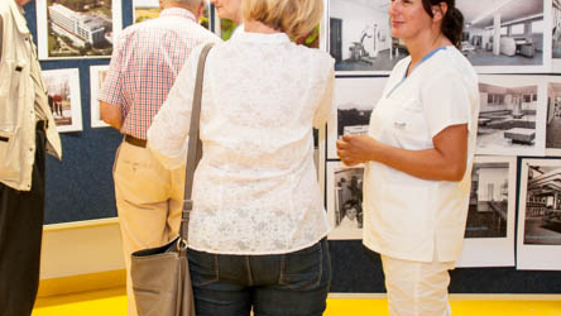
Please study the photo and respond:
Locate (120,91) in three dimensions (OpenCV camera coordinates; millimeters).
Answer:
(-574, -238, 2766)

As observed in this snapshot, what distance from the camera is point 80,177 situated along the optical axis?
13.6 ft

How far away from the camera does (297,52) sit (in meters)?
1.82

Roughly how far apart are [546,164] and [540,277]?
43 centimetres

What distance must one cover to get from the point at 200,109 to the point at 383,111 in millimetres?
702

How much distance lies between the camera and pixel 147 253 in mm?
1838

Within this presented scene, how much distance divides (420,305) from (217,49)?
97cm

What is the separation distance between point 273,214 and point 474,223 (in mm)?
1350

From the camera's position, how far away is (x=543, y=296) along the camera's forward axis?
2.98 m

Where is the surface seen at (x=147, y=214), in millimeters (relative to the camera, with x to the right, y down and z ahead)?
(-494, 208, 2858)

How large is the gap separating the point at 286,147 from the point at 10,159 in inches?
66.8

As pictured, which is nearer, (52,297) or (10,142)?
(10,142)

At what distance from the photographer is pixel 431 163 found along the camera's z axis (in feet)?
7.16

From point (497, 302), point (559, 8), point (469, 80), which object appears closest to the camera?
point (469, 80)

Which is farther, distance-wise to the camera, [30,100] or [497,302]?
[497,302]

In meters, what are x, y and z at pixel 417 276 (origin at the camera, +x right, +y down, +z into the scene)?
(0.39, 0.34, 2.23)

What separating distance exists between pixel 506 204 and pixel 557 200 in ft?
0.65

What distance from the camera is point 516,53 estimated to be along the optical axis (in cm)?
282

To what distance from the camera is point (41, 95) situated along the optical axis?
3.29 metres

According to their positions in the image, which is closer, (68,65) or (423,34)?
(423,34)

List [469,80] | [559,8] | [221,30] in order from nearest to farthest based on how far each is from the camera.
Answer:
1. [469,80]
2. [559,8]
3. [221,30]

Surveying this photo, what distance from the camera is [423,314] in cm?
225

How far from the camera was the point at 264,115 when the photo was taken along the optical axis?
5.78 ft
